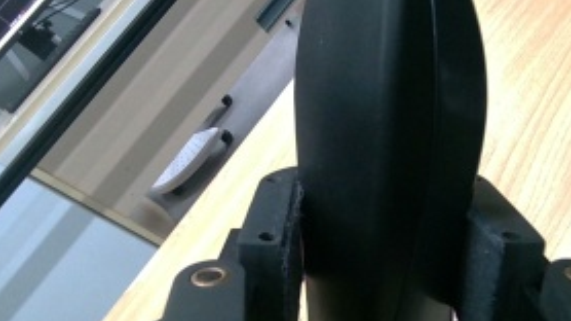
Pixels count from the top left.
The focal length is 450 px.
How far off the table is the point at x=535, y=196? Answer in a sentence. Relative to the table, the height of the point at x=535, y=196 is 0.0 cm.
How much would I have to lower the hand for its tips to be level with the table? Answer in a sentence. The tool tip's height over the table is 16.8 cm.
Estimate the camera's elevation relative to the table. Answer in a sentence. The lens's height over the table is 24.4 cm.
